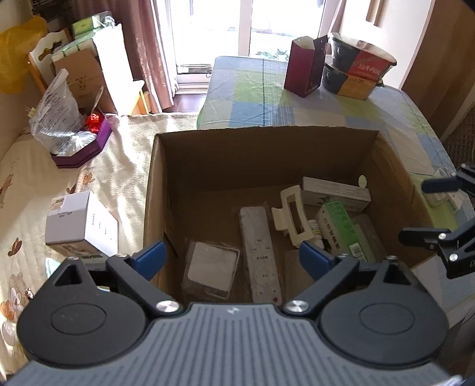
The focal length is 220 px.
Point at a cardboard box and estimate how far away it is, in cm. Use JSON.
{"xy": [154, 190], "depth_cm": 20.8}
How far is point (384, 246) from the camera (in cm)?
28.5
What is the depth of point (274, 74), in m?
0.581
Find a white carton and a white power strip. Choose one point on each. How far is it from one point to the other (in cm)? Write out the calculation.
White carton: pixel (335, 193), depth ~ 31.8 cm
White power strip: pixel (261, 252), depth ~ 28.4 cm
Offset in the image plane ~ 14.4 cm
Depth offset = 31.8 - 28.4 = 3.4 cm
Straight-line distance = sqrt(offset in the image plane**2 + depth offset**2) = sqrt(14.4**2 + 3.4**2) = 14.8 cm
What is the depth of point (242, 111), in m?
0.474
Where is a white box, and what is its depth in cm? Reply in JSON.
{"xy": [79, 224], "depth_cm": 39.8}
